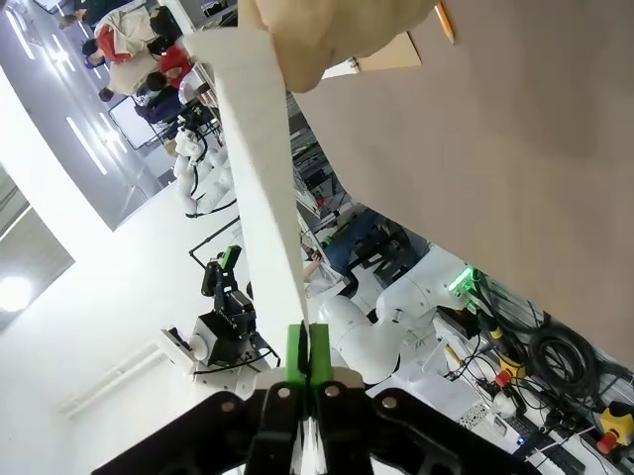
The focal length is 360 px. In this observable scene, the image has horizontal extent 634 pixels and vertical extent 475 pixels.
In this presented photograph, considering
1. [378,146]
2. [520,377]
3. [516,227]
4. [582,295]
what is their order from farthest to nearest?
[520,377] → [378,146] → [516,227] → [582,295]

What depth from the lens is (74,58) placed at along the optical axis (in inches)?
156.97

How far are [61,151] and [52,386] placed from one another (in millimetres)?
2798

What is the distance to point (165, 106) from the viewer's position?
10.415 feet

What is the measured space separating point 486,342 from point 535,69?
0.863m

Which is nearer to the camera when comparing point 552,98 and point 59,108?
point 552,98

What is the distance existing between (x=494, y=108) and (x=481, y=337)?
818 millimetres

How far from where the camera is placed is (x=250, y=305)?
51.8 cm

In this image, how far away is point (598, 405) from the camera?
1.860 feet

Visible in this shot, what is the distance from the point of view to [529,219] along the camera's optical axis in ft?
1.122

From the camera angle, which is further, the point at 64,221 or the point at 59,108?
the point at 59,108

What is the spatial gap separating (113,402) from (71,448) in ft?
2.727

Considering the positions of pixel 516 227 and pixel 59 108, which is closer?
pixel 516 227

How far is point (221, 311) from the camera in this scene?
0.526 m

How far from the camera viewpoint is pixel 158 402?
132.18 inches

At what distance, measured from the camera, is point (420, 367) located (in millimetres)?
1193

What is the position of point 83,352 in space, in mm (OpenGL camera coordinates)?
(-2710, -1243, -3414)

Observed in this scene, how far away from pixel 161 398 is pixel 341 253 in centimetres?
248.7

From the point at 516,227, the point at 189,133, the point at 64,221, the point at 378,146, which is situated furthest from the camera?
the point at 64,221

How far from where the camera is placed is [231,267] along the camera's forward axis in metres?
0.533

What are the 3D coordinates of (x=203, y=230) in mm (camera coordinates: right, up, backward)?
(-1215, 166, -3698)

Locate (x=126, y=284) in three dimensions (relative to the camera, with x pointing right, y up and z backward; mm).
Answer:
(-2088, -425, -3526)

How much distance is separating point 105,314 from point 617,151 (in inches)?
167.81
